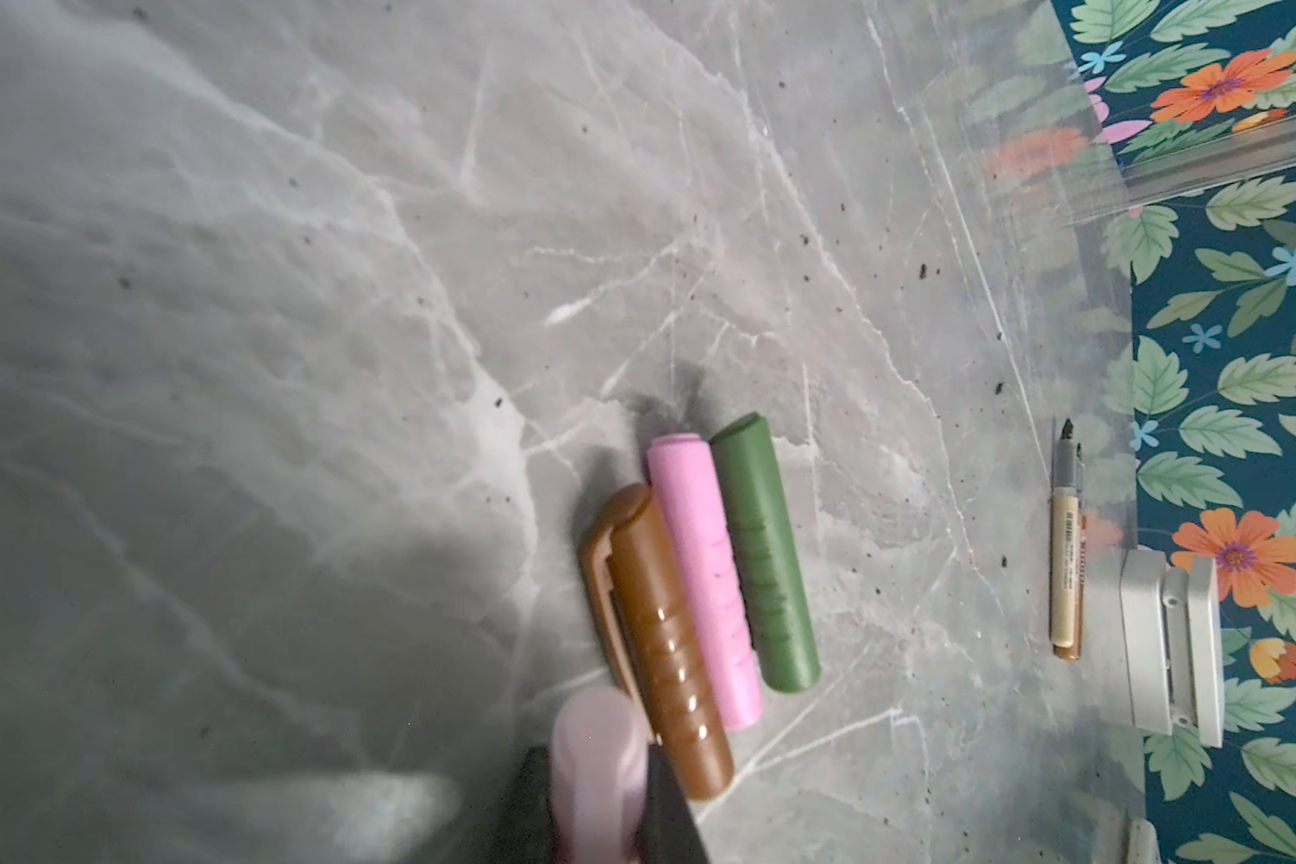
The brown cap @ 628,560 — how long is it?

About 2.2 inches

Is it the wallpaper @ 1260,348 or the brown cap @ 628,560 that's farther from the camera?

The wallpaper

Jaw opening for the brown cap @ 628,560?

About 0.6 inches

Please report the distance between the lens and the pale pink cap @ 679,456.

About 4.3 inches

